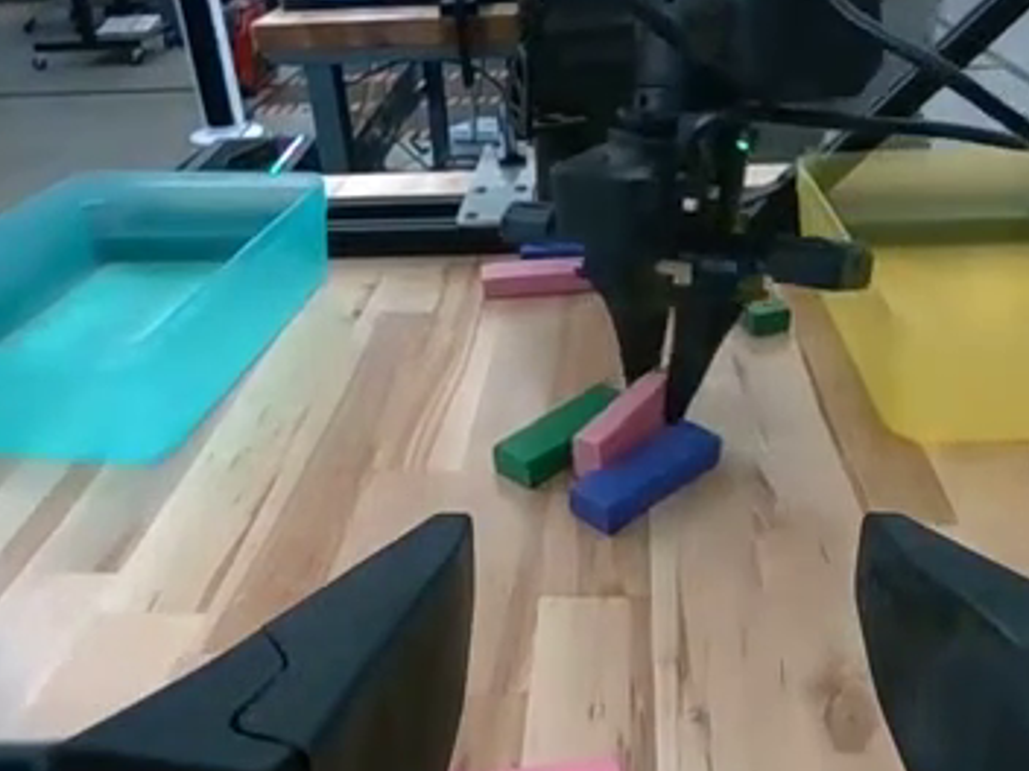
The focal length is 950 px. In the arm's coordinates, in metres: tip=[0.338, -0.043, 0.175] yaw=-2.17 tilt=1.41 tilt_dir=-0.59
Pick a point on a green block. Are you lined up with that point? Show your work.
Green block: pixel (536, 451)
Spot straight below the gripper: below the image
Offset right in the image ≈ -0.043 m
Offset up in the image ≈ 0.282 m
Image right, in the arm's axes = (cos(yaw), sin(yaw)) = (cos(-2.17), sin(-2.17)) = (-0.564, -0.826)
Image up, in the arm's axes = (-sin(yaw), cos(yaw)) = (0.826, -0.564)
Move = offset right × image right + offset up × image up = -0.043 × (-0.564, -0.826) + 0.282 × (0.826, -0.564) = (0.257, -0.124) m
New position = tip + move = (0.338, -0.043) + (0.257, -0.124) = (0.595, -0.167) m
Distance to move = √(0.257² + (-0.124)²) = 0.285 m
Lined up (within 0.02 m)? 0.285 ≥ 0.02, so no
